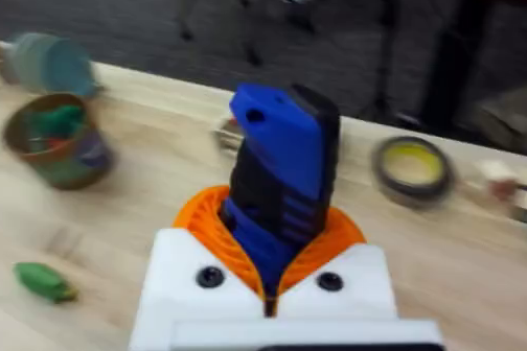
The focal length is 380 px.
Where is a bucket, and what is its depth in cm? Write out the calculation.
Pixel: (71, 165)
Opposite edges: (33, 99), (79, 188)
Size in pixels = √((79 - 33)² + (188 - 99)²) = 100 px
Physical size ≈ 16.1 cm
Distance = focal length · physical size / size in pixels = 380 · 16.1 / 100 = 61.2 cm
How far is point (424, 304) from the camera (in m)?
0.454
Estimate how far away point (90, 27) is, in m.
2.741
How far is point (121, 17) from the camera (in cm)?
279.2
